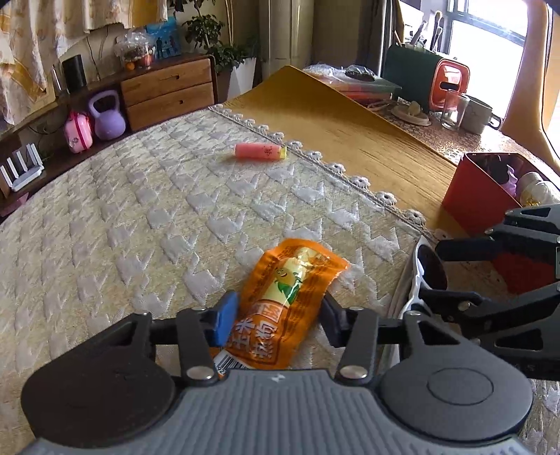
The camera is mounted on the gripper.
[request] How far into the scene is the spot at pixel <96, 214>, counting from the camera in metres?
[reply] Approx. 0.237m
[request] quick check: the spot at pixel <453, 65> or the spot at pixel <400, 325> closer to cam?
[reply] The spot at pixel <400, 325>
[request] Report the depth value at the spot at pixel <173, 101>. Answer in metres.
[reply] Approx. 1.207m
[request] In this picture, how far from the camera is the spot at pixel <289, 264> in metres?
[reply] Approx. 0.168m
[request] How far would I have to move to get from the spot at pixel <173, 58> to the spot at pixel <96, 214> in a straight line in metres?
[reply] Approx. 1.465m
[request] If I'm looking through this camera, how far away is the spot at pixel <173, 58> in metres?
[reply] Approx. 1.208m
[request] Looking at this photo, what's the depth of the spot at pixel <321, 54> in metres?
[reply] Approx. 1.443m
